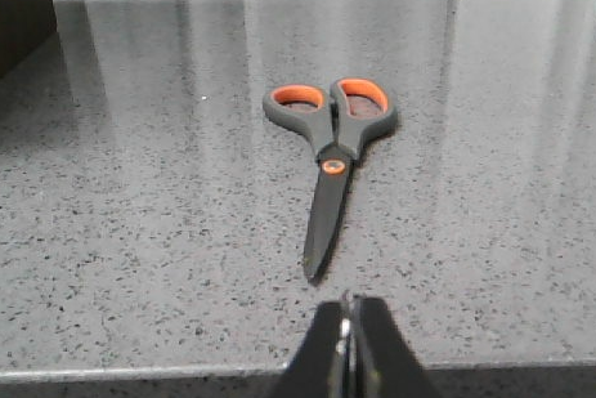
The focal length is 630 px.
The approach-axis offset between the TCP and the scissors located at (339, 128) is 23.8 cm.
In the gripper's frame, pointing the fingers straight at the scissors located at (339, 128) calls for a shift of 0.4 cm left and 2.8 cm down.
